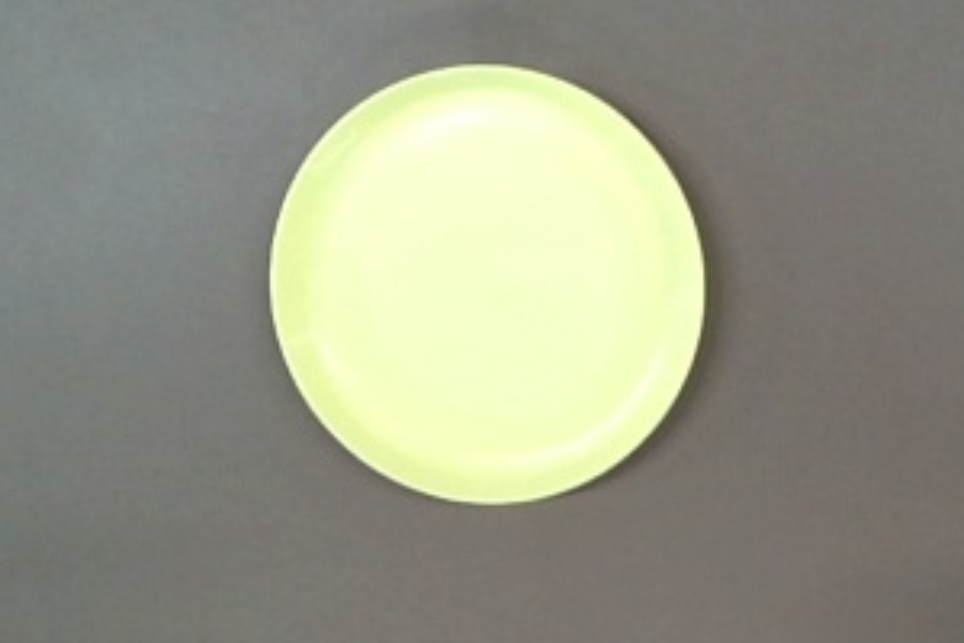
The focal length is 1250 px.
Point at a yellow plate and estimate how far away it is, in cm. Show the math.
Position in the image: (490, 290)
Edges: (486, 65), (486, 503)
Size in pixels = 503 - 65 = 438 px
Physical size ~ 18.7 cm
Depth = focal length * physical size / size in pixels = 1250 * 18.7 / 438 = 53.4 cm
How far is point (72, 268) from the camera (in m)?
0.558
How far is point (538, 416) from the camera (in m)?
0.549
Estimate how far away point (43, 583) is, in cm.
58.4
